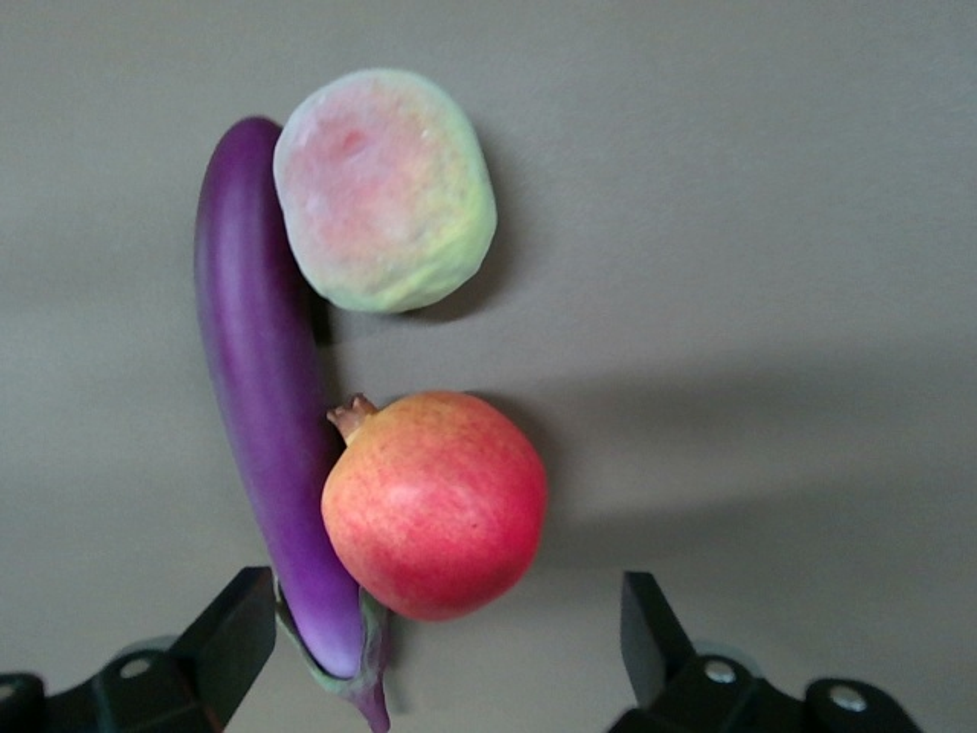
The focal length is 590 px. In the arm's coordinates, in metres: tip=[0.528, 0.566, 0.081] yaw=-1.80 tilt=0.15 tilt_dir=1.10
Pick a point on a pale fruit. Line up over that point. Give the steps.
Pale fruit: pixel (385, 191)
Where the gripper would land: (464, 559)
Offset right in the picture ≈ -0.021 m
Offset up in the picture ≈ 0.110 m
Picture right, in the arm's axes = (cos(yaw), sin(yaw)) = (cos(-1.80), sin(-1.80)) = (-0.227, -0.974)
Picture up, in the arm's axes = (-sin(yaw), cos(yaw)) = (0.974, -0.227)
Move = offset right × picture right + offset up × picture up = -0.021 × (-0.227, -0.974) + 0.110 × (0.974, -0.227) = (0.112, -0.005) m
Goal = tip + move = (0.528, 0.566) + (0.112, -0.005) = (0.640, 0.561) m
Length of the move = √(0.112² + (-0.005)²) = 0.112 m
Lined up before the move (within 0.02 m)? 0.112 ≥ 0.02, so no
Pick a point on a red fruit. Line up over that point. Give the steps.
Red fruit: pixel (435, 506)
Where the gripper would land: (464, 559)
Offset right in the picture ≈ -0.009 m
Offset up in the picture ≈ 0.016 m
Picture right, in the arm's axes = (cos(yaw), sin(yaw)) = (cos(-1.80), sin(-1.80)) = (-0.227, -0.974)
Picture up, in the arm's axes = (-sin(yaw), cos(yaw)) = (0.974, -0.227)
Move = offset right × picture right + offset up × picture up = -0.009 × (-0.227, -0.974) + 0.016 × (0.974, -0.227) = (0.018, 0.005) m
Goal = tip + move = (0.528, 0.566) + (0.018, 0.005) = (0.546, 0.571) m
Length of the move = √(0.018² + 0.005²) = 0.019 m
Lined up before the move (within 0.02 m)? 0.019 < 0.02, so yes
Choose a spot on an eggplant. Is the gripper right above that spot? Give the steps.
Eggplant: pixel (261, 397)
Where the gripper would land: (464, 559)
Offset right in the picture ≈ -0.080 m
Offset up in the picture ≈ 0.046 m
Picture right, in the arm's axes = (cos(yaw), sin(yaw)) = (cos(-1.80), sin(-1.80)) = (-0.227, -0.974)
Picture up, in the arm's axes = (-sin(yaw), cos(yaw)) = (0.974, -0.227)
Move = offset right × picture right + offset up × picture up = -0.080 × (-0.227, -0.974) + 0.046 × (0.974, -0.227) = (0.063, 0.067) m
Goal = tip + move = (0.528, 0.566) + (0.063, 0.067) = (0.591, 0.633) m
Length of the move = √(0.063² + 0.067²) = 0.092 m
Lined up (within 0.02 m)? 0.092 ≥ 0.02, so no
